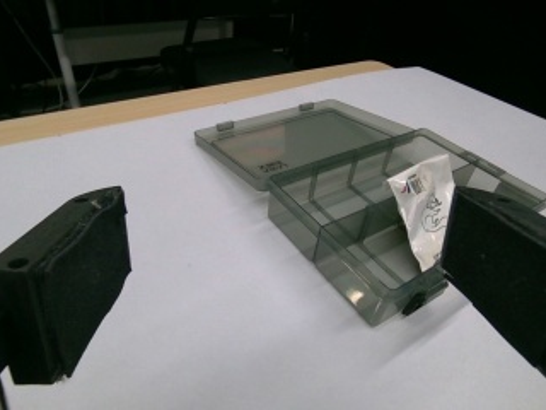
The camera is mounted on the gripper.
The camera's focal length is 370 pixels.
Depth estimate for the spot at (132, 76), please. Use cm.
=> 195.8 cm
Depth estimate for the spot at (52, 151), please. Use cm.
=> 35.2 cm
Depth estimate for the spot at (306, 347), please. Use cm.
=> 22.7 cm
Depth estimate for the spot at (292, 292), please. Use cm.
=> 25.8 cm
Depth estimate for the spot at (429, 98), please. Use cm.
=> 55.3 cm
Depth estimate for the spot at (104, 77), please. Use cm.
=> 190.5 cm
